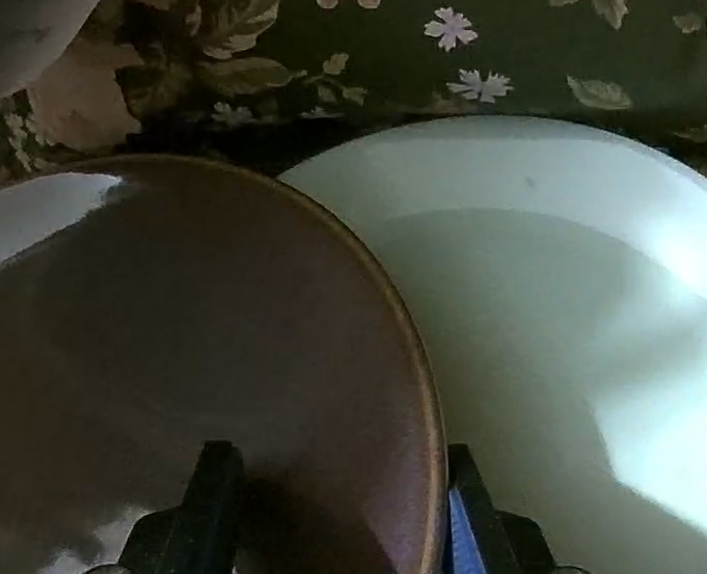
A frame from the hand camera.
From the lens, the surface at column 420, row 500 is about 101 mm away.
The distance from the camera to the surface at column 561, row 41 is 140 mm.
From the viewpoint of this photo, the surface at column 577, row 309 is 159 mm away.
The estimated depth of the surface at column 406, row 24 from the camera is 145 mm.
